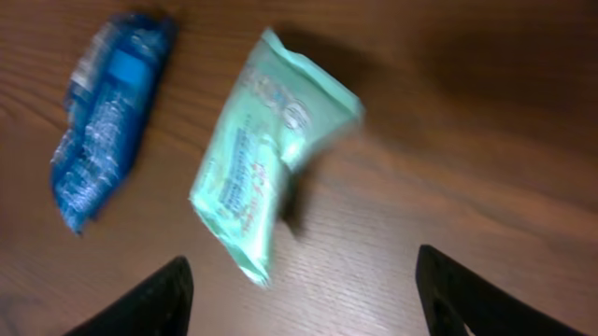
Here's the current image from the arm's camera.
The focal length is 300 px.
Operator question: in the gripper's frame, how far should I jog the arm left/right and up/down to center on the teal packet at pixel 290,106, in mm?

left 3; up 36

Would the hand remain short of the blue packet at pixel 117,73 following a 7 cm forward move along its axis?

Yes.

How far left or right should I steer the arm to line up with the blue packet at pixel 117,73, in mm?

left 121

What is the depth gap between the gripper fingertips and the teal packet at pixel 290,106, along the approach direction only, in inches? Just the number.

3

